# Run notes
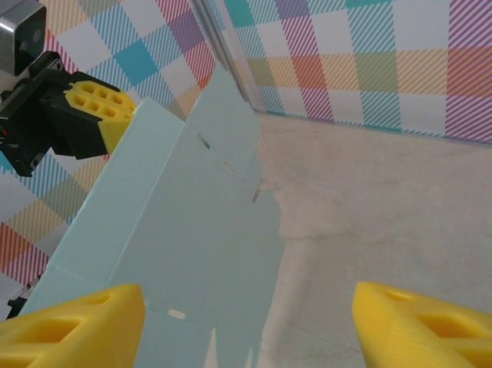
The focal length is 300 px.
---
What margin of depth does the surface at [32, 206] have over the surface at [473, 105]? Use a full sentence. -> Relative to the surface at [473, 105], the surface at [32, 206] is further back by 7.3 inches.
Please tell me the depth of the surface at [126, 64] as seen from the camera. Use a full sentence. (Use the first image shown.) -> From the lens, the surface at [126, 64] is about 29.9 inches away.
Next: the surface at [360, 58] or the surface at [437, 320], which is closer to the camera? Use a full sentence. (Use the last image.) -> From the camera's viewpoint, the closer of the surface at [360, 58] and the surface at [437, 320] is the surface at [437, 320].
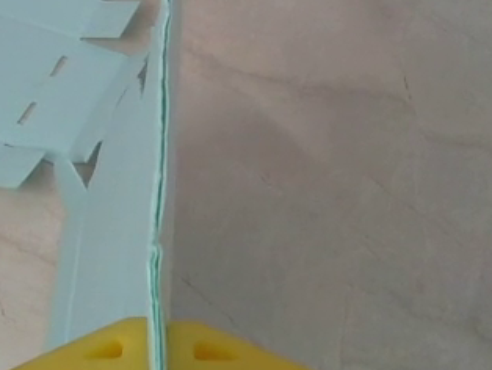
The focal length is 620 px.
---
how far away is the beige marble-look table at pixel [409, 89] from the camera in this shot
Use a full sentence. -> The beige marble-look table at pixel [409, 89] appears at a camera distance of 16.4 inches.
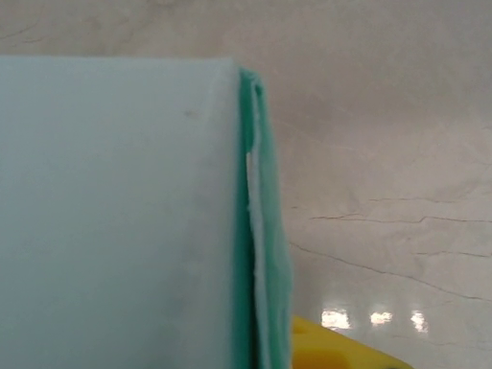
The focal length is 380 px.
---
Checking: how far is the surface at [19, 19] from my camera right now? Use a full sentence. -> The camera is separated from the surface at [19, 19] by 7.1 inches.
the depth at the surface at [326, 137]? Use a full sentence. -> Measured from the camera, the surface at [326, 137] is 6.7 inches away.
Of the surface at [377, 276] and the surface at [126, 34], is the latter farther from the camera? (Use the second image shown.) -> yes
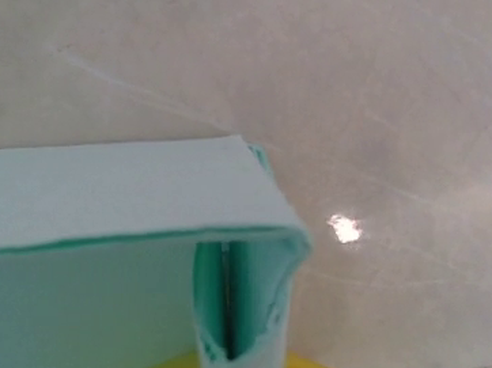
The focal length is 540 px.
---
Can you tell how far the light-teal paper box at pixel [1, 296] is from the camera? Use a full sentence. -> From where the picture was taken, the light-teal paper box at pixel [1, 296] is about 3.1 inches away.
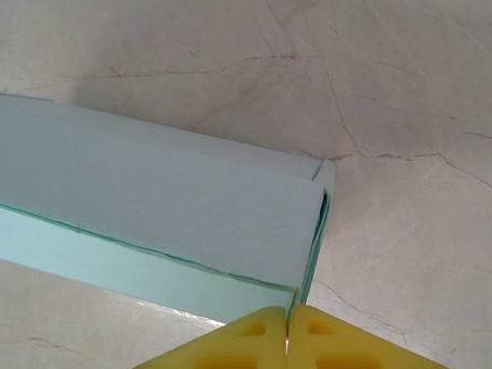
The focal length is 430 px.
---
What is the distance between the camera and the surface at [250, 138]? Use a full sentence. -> The estimated depth of the surface at [250, 138] from the camera is 8.5 inches.
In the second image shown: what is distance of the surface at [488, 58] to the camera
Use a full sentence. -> Seen from the camera, the surface at [488, 58] lies at a depth of 16.7 inches.
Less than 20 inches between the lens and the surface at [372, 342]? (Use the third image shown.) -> yes
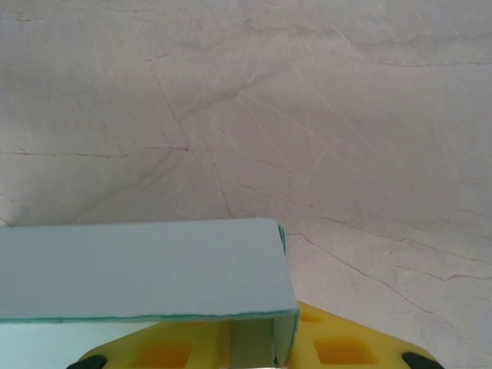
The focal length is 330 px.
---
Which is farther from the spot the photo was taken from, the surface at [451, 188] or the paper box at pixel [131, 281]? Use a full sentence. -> Out of the surface at [451, 188] and the paper box at pixel [131, 281], the one further from the camera is the surface at [451, 188].
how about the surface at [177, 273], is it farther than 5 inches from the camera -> no
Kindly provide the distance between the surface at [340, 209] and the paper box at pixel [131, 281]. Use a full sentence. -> The distance separating the surface at [340, 209] and the paper box at pixel [131, 281] is roughly 5.6 inches.
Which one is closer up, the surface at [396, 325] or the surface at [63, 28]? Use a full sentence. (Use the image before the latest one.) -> Looking at the surface at [396, 325] and the surface at [63, 28], the camera sits closer to the surface at [396, 325].
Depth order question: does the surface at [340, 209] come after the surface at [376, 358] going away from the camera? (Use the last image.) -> yes
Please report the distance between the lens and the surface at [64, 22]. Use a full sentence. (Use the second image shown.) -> The distance from the camera to the surface at [64, 22] is 18.2 inches.
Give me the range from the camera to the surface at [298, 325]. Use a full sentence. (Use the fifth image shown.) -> The surface at [298, 325] appears at a camera distance of 3.2 inches.
